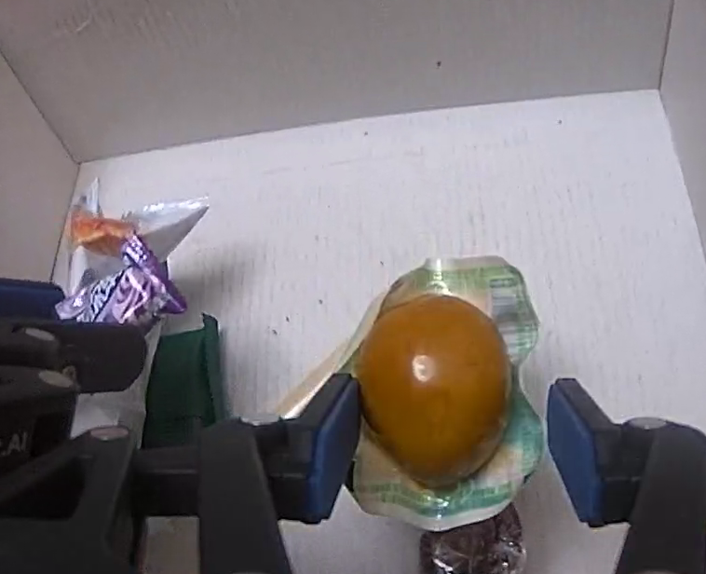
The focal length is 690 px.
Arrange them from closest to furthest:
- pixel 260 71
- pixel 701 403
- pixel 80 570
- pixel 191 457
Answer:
pixel 80 570 < pixel 191 457 < pixel 701 403 < pixel 260 71

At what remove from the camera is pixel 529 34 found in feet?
0.816

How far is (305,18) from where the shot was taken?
0.247 meters

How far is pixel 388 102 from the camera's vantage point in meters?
0.283

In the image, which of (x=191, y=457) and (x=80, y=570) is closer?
(x=80, y=570)

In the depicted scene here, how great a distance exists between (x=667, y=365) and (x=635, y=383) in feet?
0.042

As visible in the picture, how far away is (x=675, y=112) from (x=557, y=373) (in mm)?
116

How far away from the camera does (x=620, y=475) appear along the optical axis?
0.094 m

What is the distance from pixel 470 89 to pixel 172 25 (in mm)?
124

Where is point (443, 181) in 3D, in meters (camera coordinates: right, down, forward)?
(0.035, -0.041, 0.269)

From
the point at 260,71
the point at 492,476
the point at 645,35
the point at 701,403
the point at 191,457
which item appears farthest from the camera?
the point at 260,71

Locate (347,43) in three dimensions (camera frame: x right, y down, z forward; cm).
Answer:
(-0.4, -9.3, 25.7)

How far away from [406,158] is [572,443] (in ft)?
0.612

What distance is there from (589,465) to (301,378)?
0.154 metres

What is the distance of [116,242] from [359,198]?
0.332ft

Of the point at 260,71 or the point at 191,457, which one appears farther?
the point at 260,71

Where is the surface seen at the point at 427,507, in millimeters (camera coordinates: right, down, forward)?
(15, 47, 142)

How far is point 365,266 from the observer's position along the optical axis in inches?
10.18

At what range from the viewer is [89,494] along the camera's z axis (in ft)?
0.259

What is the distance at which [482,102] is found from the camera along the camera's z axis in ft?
0.920

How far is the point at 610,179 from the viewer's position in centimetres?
25.3

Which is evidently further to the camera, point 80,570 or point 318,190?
point 318,190

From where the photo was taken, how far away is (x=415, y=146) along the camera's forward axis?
27.9cm
